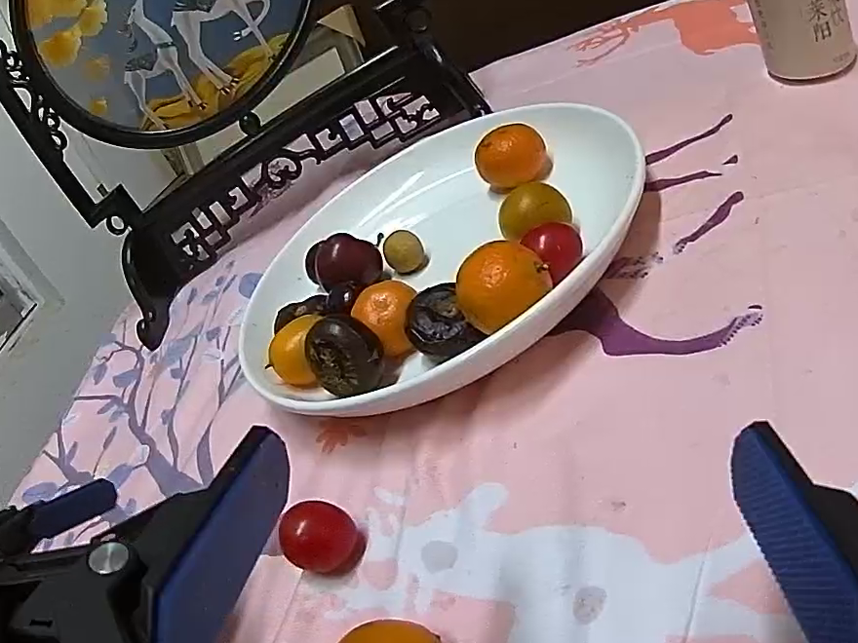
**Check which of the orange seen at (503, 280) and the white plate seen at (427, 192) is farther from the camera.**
The white plate

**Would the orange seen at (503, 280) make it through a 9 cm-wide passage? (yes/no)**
Yes

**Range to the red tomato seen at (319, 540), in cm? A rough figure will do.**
Approximately 21 cm

